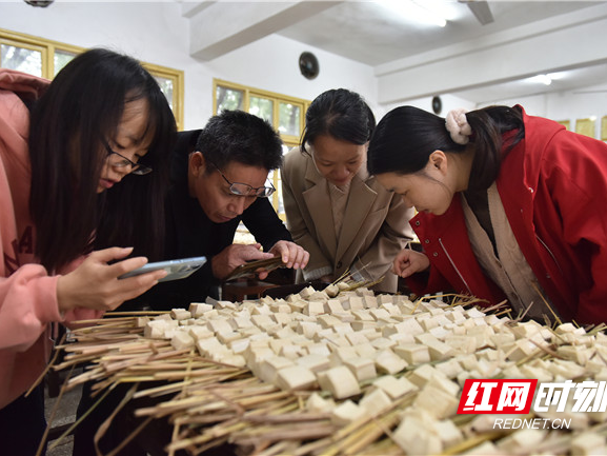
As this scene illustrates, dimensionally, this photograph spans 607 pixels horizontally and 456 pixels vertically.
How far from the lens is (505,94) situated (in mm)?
11550

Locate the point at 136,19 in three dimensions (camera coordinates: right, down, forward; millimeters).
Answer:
(-2133, -2655, 5598)

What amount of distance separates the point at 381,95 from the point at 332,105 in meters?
7.61

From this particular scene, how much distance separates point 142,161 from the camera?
4.81ft

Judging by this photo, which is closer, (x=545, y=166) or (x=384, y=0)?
(x=545, y=166)

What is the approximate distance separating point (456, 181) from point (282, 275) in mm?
1746

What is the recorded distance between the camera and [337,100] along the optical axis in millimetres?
2025

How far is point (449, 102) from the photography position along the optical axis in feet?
37.0

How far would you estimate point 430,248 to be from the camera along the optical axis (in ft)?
5.89

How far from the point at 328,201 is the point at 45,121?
1530 millimetres

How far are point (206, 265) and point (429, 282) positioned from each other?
0.96 m

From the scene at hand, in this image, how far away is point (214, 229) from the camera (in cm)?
222

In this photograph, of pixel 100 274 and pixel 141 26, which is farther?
pixel 141 26

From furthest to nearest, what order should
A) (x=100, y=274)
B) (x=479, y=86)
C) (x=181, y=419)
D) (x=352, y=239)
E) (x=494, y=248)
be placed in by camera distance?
(x=479, y=86) > (x=352, y=239) > (x=494, y=248) > (x=100, y=274) > (x=181, y=419)

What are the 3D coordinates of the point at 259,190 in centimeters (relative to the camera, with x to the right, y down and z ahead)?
(-19, -16, 191)

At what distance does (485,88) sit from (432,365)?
37.8ft

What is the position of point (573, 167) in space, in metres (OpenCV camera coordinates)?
(0.81, -0.18, 1.33)

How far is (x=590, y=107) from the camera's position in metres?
11.2

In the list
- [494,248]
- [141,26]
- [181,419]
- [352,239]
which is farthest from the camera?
[141,26]

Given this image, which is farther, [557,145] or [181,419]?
[557,145]

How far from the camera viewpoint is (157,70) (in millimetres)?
5800

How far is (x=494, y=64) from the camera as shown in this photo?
24.3 feet

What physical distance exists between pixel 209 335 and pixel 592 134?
12.9 m
